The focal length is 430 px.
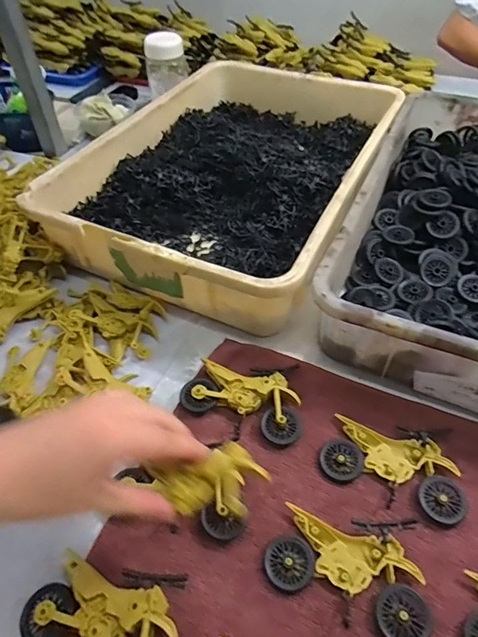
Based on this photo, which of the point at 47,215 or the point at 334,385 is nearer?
the point at 334,385

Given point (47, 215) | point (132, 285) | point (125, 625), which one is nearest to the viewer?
point (125, 625)

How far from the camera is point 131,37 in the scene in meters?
0.941

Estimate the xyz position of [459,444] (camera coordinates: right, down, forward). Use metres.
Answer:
(0.199, 0.114, 0.388)

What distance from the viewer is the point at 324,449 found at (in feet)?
1.259

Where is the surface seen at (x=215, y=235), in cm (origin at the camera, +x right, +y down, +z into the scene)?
(-3.2, -11.5, 59.3)

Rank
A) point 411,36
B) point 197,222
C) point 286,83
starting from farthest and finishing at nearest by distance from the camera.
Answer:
point 411,36 → point 286,83 → point 197,222

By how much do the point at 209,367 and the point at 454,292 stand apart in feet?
0.970

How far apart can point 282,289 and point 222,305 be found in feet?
0.291

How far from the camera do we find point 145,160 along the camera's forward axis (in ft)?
2.056

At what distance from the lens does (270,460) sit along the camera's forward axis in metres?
0.385

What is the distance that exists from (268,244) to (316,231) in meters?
0.098

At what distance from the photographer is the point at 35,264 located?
520 mm

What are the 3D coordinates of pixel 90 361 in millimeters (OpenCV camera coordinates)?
(-149, 43, 431)

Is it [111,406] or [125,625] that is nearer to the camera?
[111,406]

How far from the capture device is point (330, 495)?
0.364 m

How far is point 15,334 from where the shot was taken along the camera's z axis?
492 mm

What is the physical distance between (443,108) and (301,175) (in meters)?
0.289

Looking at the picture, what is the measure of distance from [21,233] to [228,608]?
43.7 cm

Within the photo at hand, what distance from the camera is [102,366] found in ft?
1.428

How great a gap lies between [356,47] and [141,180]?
53.8 cm

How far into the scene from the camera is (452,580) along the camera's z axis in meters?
0.324

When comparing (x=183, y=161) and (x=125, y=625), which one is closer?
(x=125, y=625)
